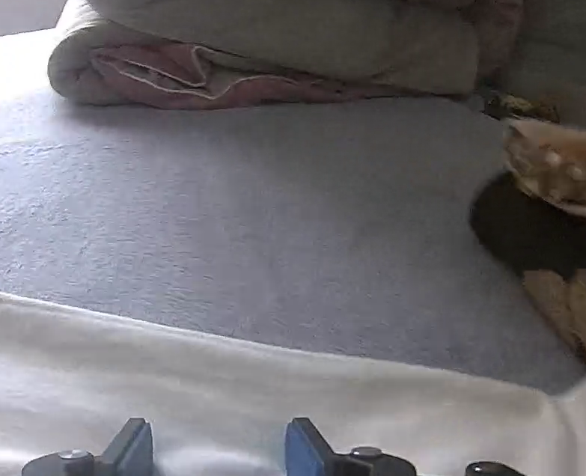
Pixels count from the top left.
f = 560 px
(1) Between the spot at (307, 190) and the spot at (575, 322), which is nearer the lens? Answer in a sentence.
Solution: The spot at (575, 322) and the spot at (307, 190) differ in depth, and the closer of them is the spot at (575, 322).
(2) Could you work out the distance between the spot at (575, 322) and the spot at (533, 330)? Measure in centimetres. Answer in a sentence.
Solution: The distance of the spot at (575, 322) from the spot at (533, 330) is about 1.9 centimetres.
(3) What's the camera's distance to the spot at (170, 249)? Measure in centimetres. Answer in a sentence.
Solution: The distance between the lens and the spot at (170, 249) is 26.4 centimetres.
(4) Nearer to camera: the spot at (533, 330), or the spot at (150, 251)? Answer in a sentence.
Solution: Weighing the spot at (533, 330) against the spot at (150, 251) for camera distance, the nearer is the spot at (533, 330).
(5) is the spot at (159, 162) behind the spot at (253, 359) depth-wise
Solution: Yes.
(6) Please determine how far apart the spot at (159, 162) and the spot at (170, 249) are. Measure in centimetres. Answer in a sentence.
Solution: The estimated distance from the spot at (170, 249) to the spot at (159, 162) is 12.6 centimetres.
